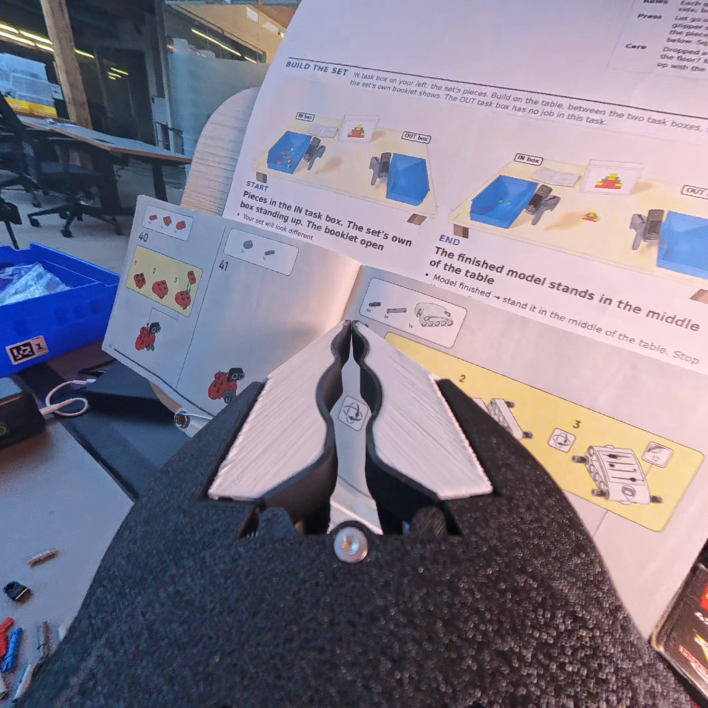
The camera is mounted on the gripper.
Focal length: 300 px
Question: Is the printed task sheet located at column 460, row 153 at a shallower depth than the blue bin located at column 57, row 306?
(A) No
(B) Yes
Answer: (B)

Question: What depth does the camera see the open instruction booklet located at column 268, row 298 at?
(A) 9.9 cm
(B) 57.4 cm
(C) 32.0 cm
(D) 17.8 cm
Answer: (D)

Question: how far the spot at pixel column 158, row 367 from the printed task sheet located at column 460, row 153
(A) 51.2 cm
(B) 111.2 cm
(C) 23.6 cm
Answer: (C)

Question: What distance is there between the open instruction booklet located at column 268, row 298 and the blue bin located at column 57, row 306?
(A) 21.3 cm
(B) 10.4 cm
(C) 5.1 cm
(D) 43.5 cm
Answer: (D)

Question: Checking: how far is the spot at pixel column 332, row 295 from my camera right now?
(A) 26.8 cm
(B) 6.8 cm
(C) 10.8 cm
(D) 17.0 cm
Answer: (D)

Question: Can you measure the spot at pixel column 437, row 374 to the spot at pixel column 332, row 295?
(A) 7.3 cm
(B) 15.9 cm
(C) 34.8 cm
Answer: (A)

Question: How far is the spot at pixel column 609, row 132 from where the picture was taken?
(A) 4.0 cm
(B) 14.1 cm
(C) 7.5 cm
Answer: (B)

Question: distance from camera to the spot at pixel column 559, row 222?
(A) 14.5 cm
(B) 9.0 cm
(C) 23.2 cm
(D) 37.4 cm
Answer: (A)

